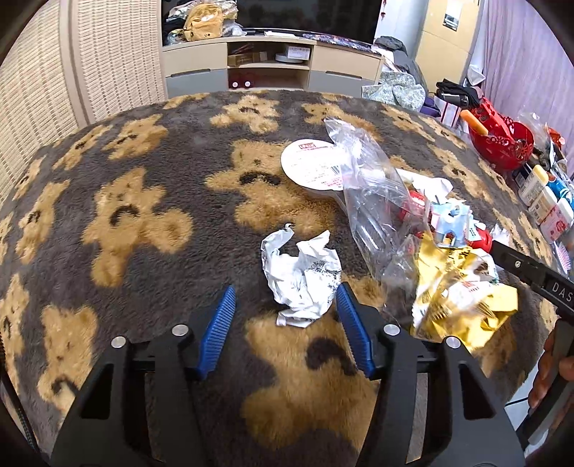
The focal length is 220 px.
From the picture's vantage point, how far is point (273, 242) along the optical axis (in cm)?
14.3

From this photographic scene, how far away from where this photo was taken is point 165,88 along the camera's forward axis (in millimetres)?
714

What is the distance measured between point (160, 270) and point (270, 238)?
79 millimetres

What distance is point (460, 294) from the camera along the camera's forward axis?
84 millimetres

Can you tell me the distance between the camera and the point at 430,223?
0.123 metres

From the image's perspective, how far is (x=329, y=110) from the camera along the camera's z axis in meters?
0.310

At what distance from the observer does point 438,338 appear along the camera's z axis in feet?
0.276

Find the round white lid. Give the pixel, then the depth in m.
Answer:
(312, 165), 0.184 m

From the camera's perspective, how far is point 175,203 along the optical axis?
166 mm

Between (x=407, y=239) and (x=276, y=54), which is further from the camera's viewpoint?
(x=276, y=54)

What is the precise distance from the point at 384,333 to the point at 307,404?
64 mm

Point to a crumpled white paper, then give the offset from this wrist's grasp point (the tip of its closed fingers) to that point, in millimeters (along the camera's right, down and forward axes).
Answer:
(300, 278), offset (8, -8, -5)

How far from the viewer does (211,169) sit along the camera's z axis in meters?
0.195

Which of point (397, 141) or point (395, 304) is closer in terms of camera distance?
point (395, 304)

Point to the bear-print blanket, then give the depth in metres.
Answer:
(144, 216), 0.155 metres

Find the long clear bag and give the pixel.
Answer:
[370,187]

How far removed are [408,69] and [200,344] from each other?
76.90 inches

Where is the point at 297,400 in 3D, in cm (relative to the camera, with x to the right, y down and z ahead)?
(0.5, 9.0, 9.4)

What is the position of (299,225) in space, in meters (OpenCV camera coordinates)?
(0.008, -0.005, 0.164)

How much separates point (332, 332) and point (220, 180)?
151 millimetres

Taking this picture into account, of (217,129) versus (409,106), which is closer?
(217,129)
